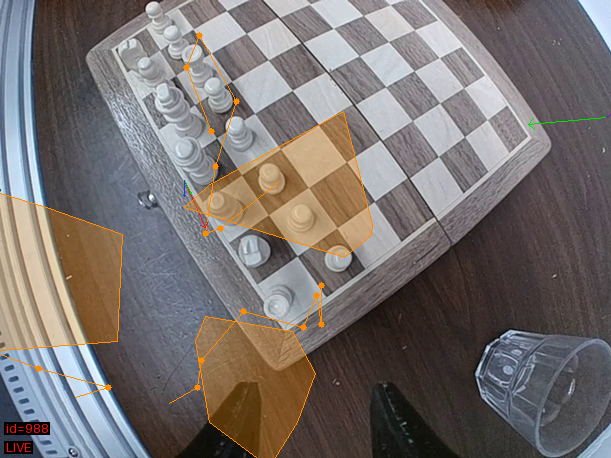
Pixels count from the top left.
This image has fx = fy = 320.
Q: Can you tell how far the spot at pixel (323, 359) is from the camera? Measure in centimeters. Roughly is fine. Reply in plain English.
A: The camera is 22 centimetres from the spot at pixel (323, 359).
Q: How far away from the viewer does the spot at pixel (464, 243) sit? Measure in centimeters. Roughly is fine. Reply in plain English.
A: It's about 23 centimetres away.
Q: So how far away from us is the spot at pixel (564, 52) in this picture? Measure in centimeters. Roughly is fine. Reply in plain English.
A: The depth is 26 centimetres.
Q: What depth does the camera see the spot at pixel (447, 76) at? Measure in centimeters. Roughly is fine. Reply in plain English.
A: About 22 centimetres.
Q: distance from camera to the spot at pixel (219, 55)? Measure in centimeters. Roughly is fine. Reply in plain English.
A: Maybe 20 centimetres.
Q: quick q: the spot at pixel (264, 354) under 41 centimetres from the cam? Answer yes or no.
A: yes
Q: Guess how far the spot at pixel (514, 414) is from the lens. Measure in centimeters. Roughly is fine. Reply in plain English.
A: About 16 centimetres.
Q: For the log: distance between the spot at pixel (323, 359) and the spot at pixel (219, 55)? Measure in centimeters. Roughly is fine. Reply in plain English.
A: Straight line: 23 centimetres.
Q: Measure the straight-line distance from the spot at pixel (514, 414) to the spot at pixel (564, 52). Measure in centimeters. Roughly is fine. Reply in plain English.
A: Looks like 39 centimetres.
